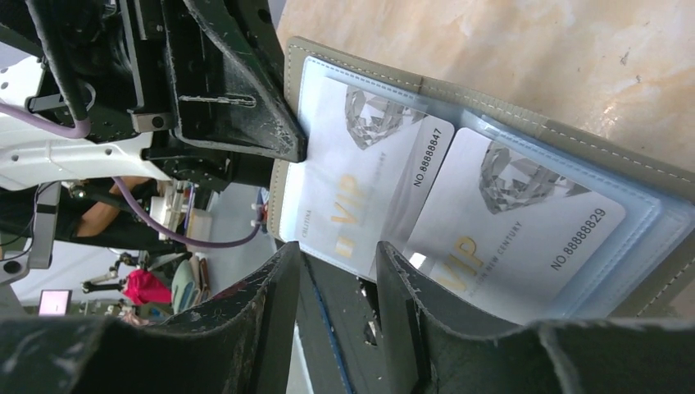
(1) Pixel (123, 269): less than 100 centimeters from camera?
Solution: no
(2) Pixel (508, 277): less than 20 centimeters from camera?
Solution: yes
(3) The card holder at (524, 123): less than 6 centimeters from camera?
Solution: no
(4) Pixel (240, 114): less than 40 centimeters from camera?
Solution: yes
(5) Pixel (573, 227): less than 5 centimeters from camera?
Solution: no
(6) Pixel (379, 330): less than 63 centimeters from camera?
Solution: yes
